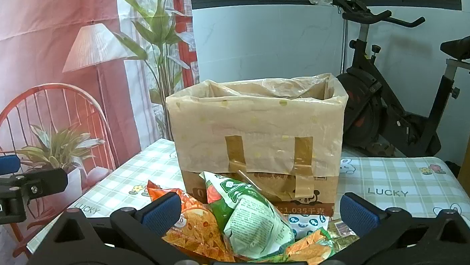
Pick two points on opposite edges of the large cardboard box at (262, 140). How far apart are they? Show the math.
Actual span ≈ 28.1 cm
Opposite edges: (173, 136), (341, 145)
Span in pixels = √((341 - 173)² + (145 - 136)²) = 168 px
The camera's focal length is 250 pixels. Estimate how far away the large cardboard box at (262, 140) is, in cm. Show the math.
Distance = focal length · actual span / span in pixels = 250 · 28.1 / 168 = 41.8 cm
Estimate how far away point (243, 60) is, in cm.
139.9
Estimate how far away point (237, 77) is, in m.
1.412
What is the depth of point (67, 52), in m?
0.483
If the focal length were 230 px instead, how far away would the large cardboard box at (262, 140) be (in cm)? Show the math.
Distance = focal length · actual span / span in pixels = 230 · 28.1 / 168 = 38.5 cm
